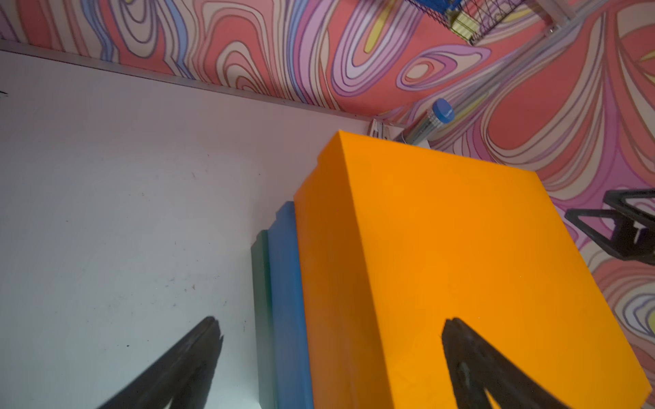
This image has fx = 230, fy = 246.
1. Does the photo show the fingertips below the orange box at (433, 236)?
yes
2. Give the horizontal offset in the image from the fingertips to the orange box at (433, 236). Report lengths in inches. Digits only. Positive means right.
3.2
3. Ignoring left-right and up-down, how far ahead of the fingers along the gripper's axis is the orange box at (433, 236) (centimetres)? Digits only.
8.6
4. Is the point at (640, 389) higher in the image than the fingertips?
no
